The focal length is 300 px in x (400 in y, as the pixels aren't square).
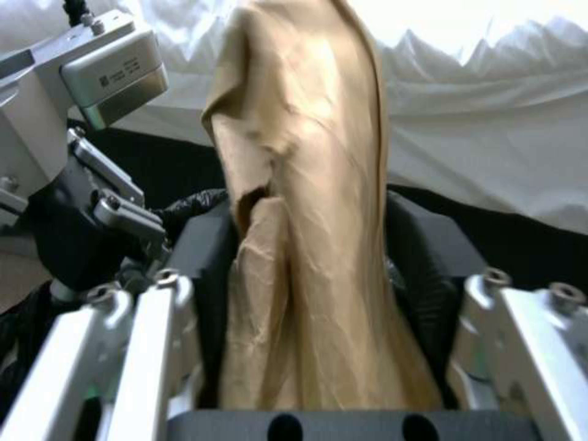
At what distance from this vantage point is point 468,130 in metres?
0.462

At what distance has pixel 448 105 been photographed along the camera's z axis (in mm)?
442

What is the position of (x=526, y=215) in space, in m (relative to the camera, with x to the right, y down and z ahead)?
(0.386, -0.008, 0.494)

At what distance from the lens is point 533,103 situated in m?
0.446

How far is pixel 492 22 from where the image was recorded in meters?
0.419

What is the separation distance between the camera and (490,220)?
518 millimetres

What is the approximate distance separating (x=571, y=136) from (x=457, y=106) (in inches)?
7.73

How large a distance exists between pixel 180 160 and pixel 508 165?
0.550 m

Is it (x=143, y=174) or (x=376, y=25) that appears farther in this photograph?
(x=143, y=174)

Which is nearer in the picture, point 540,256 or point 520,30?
point 520,30

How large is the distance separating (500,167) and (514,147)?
30mm

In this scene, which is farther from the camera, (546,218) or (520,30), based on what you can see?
(546,218)

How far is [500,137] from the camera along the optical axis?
18.34 inches

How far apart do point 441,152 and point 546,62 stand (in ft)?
0.524

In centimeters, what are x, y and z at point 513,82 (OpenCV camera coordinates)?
(31.5, -15.1, 42.6)

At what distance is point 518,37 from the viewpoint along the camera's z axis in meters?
0.411

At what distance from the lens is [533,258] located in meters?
0.536
